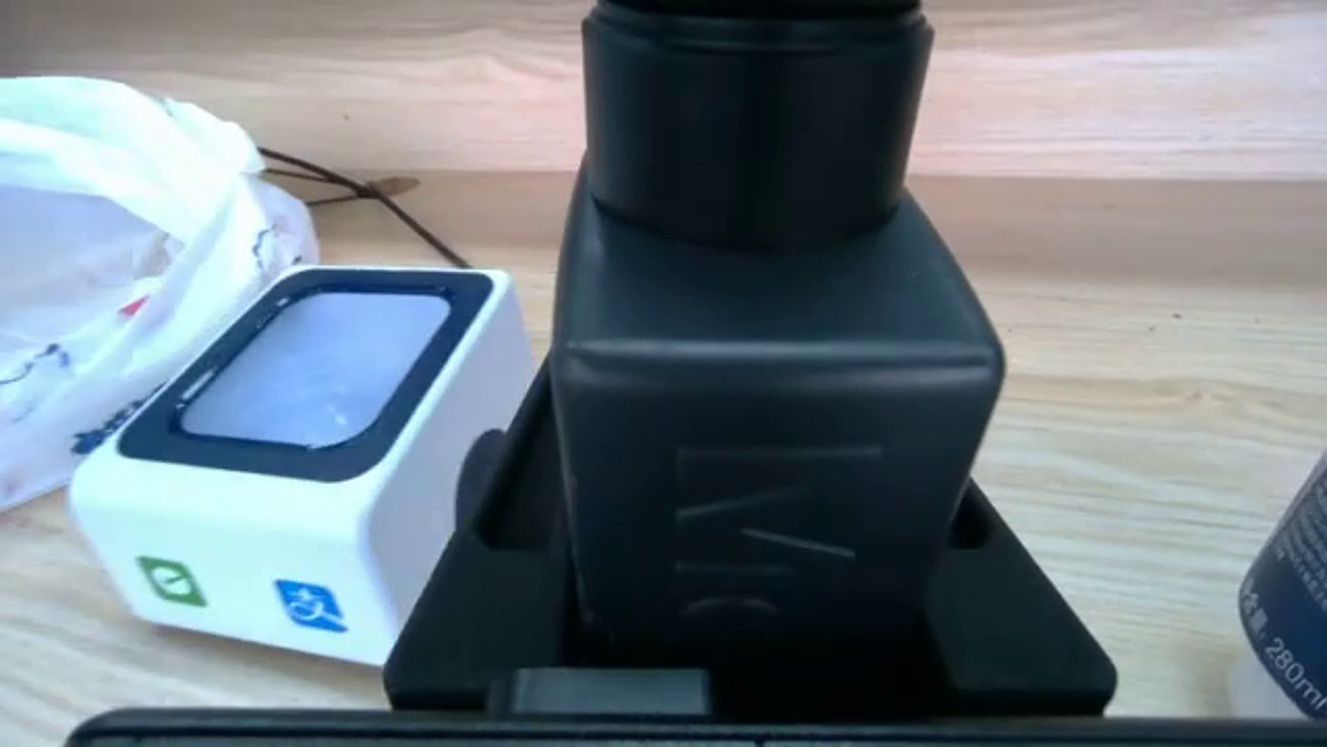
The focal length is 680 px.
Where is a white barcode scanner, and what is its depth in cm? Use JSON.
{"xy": [264, 496], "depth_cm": 16.6}
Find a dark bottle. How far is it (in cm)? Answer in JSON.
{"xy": [776, 360], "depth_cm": 5.4}
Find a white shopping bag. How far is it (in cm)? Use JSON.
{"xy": [150, 231], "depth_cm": 44.4}
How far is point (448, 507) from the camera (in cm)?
19.4
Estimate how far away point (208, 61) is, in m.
0.566
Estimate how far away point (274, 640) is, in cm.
18.8
